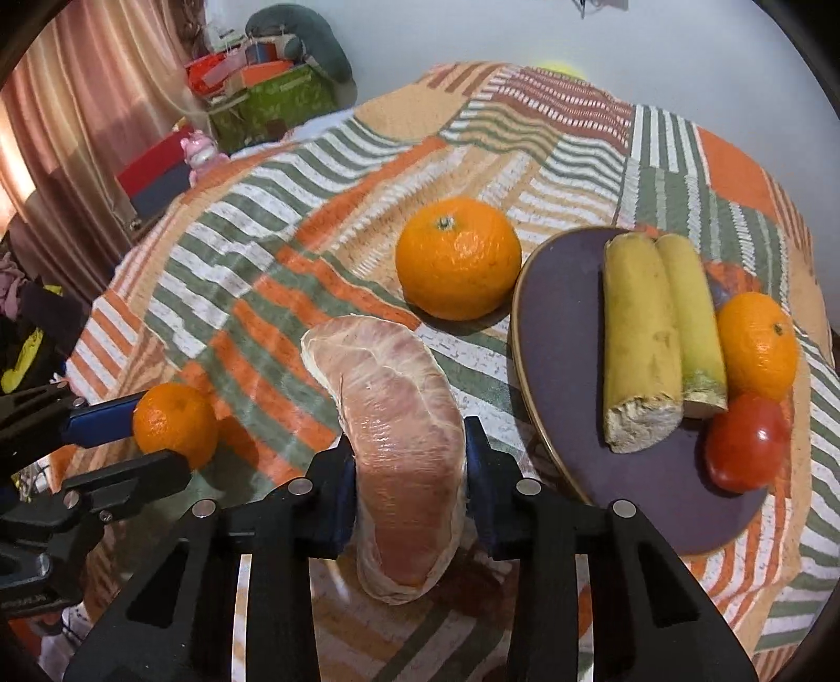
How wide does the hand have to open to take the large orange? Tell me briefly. 58 mm or so.
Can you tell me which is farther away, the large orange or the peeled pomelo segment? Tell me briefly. Probably the large orange.
